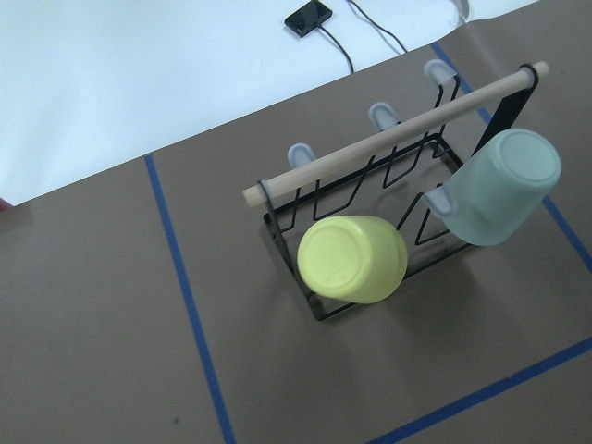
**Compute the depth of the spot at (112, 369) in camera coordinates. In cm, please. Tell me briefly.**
From the lens, the spot at (112, 369) is about 45.5 cm away.

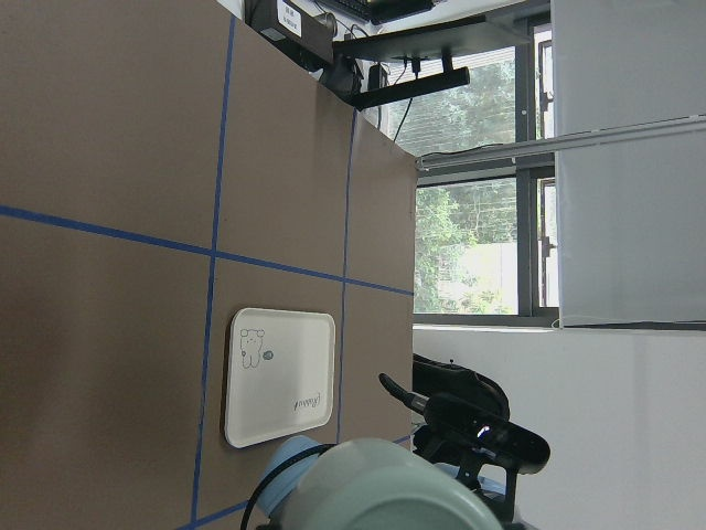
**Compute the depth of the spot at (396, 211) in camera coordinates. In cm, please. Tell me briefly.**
From the lens, the spot at (396, 211) is about 138.6 cm away.

